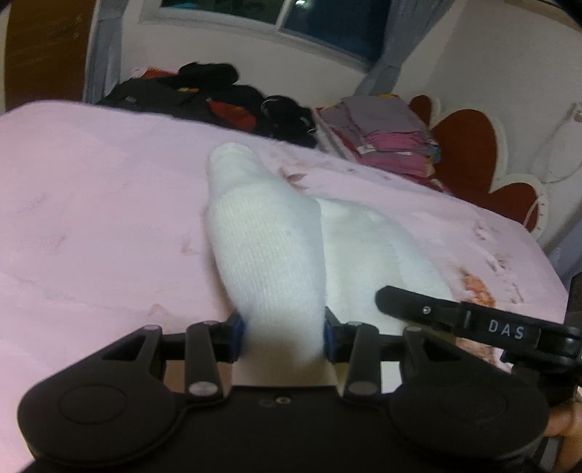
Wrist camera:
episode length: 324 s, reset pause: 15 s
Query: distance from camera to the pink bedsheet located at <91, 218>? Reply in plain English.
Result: The depth is 21.6 cm.
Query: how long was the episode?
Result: The episode was 324 s long.
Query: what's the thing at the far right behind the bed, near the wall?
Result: It's a reddish-brown headboard with a scalloped, pale-trimmed edge.
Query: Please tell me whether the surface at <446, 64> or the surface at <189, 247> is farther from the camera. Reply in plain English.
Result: The surface at <446, 64>, it's more distant.
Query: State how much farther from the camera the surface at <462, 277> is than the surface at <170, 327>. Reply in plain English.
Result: Estimated 20.1 cm.
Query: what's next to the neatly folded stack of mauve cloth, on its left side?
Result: A messy heap of dark clothes is just left of the folded stack.
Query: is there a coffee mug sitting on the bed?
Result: No, there's no coffee mug on the bed.
